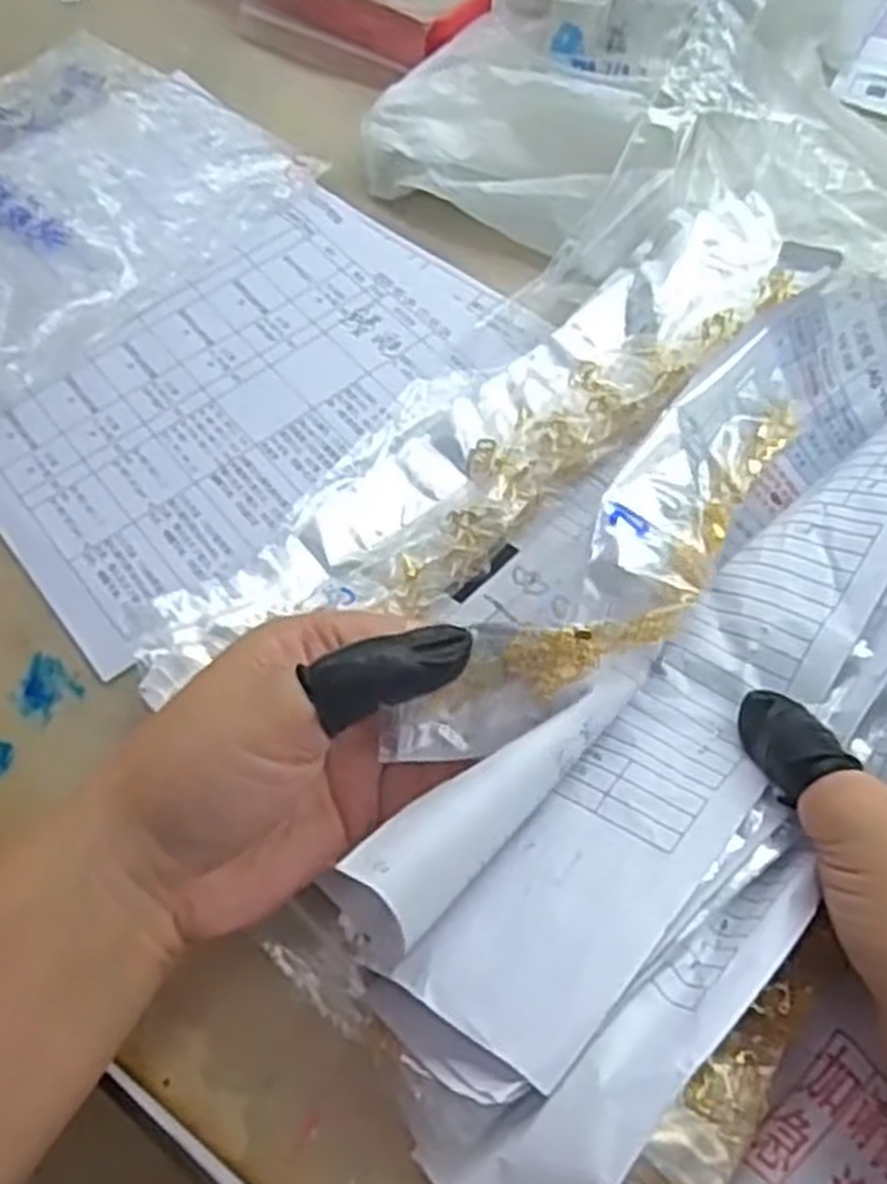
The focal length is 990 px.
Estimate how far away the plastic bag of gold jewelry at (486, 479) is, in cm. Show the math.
Edges: (154, 705), (760, 196)
Physical size ≈ 30.0 cm
Size in the image = √((760 − 154)² + (705 − 196)²) = 791 px
Distance = focal length × physical size ÷ size in the image = 990 × 30.0 ÷ 791 = 37.5 cm
